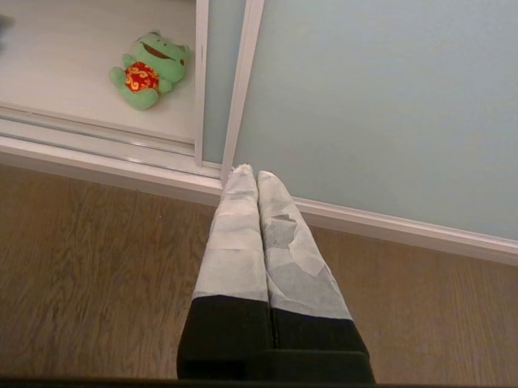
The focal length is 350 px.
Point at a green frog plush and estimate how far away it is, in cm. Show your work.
Location: (155, 63)
Edges: (123, 98), (173, 43)
Span in pixels = √((173 − 123)² + (98 − 43)²) = 74 px
Real span ≈ 16.2 cm
Depth = focal length × real span ÷ span in pixels = 350 × 16.2 ÷ 74 = 76.6 cm
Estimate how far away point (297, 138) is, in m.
0.544
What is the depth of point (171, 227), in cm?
76.2
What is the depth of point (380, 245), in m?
0.786
